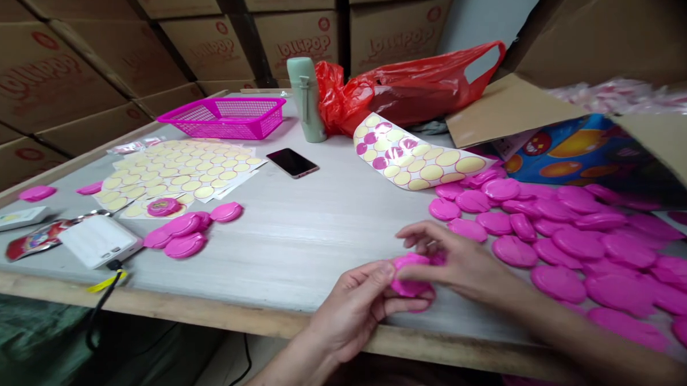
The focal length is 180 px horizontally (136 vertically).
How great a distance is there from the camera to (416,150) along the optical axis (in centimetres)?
40.4

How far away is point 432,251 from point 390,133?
0.356 meters

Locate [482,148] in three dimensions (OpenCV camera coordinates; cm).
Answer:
(35.9, -15.3, 47.2)

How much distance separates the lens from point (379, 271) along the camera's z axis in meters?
0.195

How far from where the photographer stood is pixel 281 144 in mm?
554

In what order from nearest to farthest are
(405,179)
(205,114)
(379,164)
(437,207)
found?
(437,207) < (405,179) < (379,164) < (205,114)

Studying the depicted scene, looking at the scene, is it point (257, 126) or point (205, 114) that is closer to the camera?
point (257, 126)

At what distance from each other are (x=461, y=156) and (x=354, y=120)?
0.999ft

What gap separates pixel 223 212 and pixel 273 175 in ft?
0.533

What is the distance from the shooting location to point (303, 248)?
0.987ft

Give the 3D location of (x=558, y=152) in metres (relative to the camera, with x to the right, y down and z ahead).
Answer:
(0.384, -0.096, 0.328)

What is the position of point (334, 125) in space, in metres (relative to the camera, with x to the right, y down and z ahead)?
(-0.026, -0.255, 0.513)

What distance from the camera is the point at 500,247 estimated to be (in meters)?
0.283

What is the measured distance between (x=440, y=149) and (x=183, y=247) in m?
0.517

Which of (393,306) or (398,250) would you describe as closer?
(393,306)

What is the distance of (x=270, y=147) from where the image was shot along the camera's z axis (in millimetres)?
540

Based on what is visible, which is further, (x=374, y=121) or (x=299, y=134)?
(x=299, y=134)

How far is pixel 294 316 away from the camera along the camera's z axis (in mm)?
223

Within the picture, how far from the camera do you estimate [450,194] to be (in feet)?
1.192

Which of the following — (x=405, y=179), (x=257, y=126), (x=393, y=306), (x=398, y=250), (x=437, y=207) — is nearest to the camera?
(x=393, y=306)

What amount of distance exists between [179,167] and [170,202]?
157 millimetres

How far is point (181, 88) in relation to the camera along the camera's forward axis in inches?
46.04

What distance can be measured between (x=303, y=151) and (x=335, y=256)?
1.260 ft
